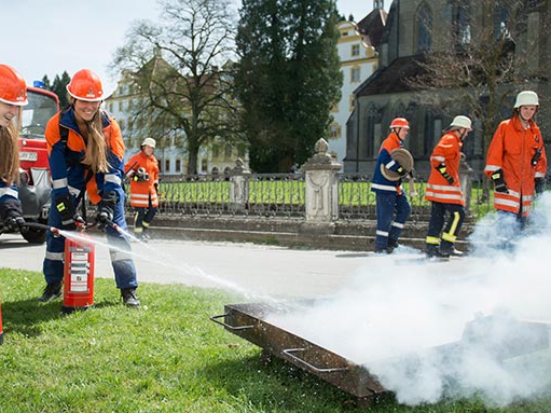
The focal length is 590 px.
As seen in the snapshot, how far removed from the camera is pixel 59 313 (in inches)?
193

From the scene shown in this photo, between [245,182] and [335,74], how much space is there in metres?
35.1

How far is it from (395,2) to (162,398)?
47104 mm

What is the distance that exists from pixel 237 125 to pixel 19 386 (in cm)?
3665

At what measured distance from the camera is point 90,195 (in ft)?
18.2

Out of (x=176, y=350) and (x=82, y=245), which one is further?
(x=82, y=245)

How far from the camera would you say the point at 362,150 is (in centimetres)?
4716

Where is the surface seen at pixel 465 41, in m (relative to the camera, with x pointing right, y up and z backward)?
(8.21, 7.21, -26.74)

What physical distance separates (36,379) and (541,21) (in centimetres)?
3677

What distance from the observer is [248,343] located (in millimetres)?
4146

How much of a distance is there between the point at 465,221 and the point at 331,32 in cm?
3771

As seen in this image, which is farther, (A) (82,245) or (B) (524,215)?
(B) (524,215)

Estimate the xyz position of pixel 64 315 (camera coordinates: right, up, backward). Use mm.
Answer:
(-1794, -928, -4817)

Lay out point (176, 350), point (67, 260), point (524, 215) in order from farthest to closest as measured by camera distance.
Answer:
point (524, 215) > point (67, 260) > point (176, 350)

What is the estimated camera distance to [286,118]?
144 feet

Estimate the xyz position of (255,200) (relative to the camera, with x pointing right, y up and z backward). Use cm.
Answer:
(-50, 15, -1388)

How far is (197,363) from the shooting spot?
365 cm

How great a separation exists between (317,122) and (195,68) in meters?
11.4

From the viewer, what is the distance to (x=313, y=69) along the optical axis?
4535 cm

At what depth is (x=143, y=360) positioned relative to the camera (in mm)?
3697

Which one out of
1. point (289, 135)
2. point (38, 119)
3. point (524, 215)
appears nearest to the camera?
point (524, 215)

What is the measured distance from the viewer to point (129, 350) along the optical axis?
388 centimetres

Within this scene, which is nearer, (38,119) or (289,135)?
(38,119)
